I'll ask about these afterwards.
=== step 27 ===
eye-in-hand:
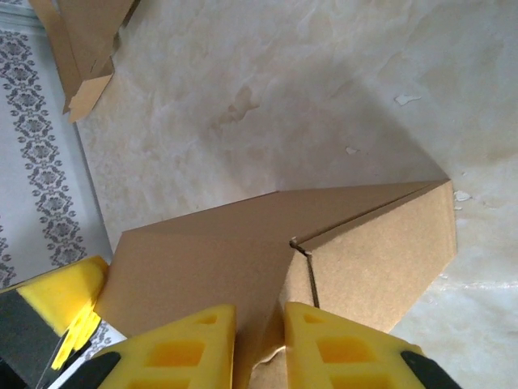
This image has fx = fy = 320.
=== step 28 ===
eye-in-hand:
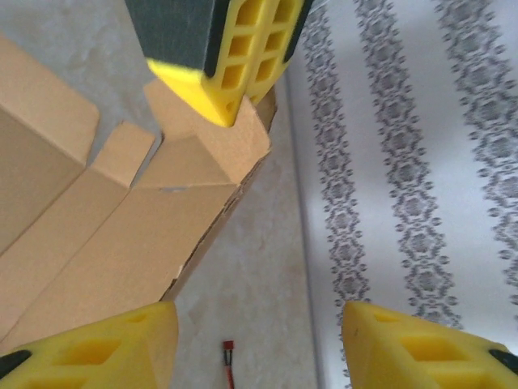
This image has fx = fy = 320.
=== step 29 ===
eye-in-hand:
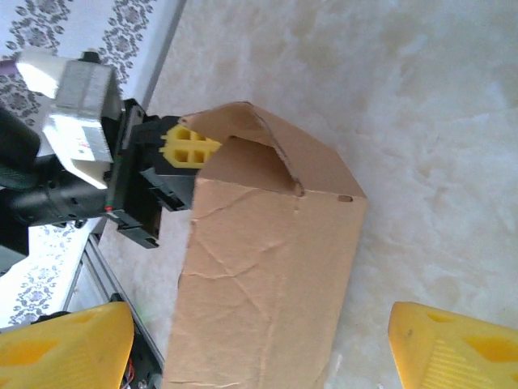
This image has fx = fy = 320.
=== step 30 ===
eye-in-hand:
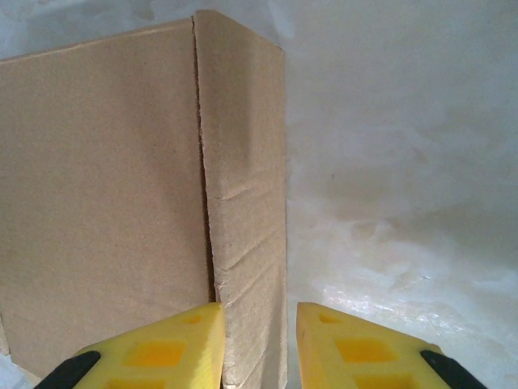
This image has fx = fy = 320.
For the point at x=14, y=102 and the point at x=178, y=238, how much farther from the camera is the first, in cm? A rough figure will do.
Something like 3 centimeters.
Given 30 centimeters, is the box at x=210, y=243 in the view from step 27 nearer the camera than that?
yes
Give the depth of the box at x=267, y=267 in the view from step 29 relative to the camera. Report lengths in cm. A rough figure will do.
15 centimeters or so.
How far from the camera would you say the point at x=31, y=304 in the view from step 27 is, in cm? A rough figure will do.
Depth: 17 centimeters.
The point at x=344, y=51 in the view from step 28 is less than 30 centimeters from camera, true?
no
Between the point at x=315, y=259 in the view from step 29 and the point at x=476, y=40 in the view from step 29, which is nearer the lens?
Pretty sure it's the point at x=315, y=259 in the view from step 29.
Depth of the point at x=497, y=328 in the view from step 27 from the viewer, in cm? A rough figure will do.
20 centimeters from the camera.
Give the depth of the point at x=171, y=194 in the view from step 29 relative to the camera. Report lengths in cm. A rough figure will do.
I'd say 23 centimeters.
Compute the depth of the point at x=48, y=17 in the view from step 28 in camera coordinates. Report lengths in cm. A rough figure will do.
About 36 centimeters from the camera.
